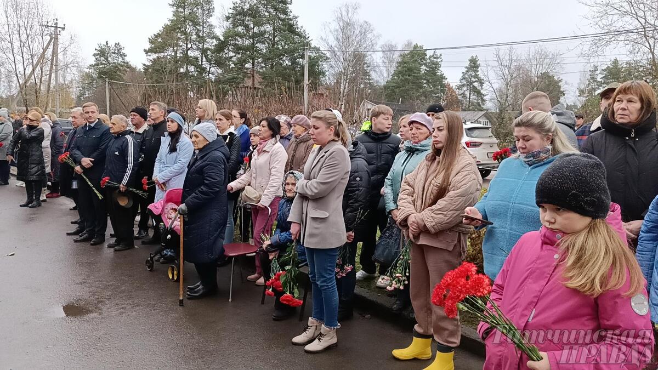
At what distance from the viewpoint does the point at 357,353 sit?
4074 mm

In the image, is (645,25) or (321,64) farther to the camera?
(321,64)

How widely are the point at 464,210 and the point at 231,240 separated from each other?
402 centimetres

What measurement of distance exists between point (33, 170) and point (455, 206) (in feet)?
34.5

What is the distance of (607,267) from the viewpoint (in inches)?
69.6

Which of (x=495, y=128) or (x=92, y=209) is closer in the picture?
(x=92, y=209)

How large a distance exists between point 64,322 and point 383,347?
3.23 metres

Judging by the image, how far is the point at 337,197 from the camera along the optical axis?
4059 mm

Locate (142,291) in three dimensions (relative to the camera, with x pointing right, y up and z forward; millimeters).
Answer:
(-2287, -1307, 5672)

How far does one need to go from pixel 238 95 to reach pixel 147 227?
432 inches

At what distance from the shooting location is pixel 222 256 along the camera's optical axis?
558 cm

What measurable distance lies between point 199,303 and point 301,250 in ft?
4.90

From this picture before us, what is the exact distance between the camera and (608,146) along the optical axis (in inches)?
136

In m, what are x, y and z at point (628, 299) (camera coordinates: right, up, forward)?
(1.12, -0.43, 1.73)

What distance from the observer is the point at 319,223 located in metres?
3.94

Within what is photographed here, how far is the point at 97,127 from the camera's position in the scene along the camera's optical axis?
780cm

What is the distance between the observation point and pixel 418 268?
3785 mm

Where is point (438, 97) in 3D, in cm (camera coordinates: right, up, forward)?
(1187, 941, 4984)

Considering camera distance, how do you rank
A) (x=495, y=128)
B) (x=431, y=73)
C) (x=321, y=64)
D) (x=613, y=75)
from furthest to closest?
(x=431, y=73)
(x=321, y=64)
(x=613, y=75)
(x=495, y=128)

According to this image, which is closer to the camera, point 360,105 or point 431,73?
point 360,105

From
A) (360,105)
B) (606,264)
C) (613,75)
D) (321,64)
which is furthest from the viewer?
(321,64)

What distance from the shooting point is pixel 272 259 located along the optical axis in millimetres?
4754

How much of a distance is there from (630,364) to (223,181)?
4.29 m
